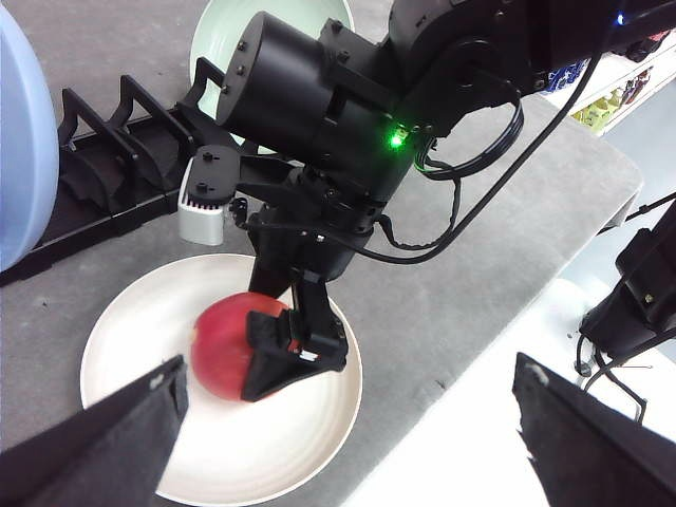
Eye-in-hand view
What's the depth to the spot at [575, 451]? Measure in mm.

about 94 mm

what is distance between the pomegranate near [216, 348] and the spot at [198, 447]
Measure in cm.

about 7.8 cm

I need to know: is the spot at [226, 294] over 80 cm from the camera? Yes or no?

no

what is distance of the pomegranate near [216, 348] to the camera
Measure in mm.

about 322 mm

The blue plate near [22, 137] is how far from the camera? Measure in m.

about 0.295 m

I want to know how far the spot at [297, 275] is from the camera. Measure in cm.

about 31.3 cm

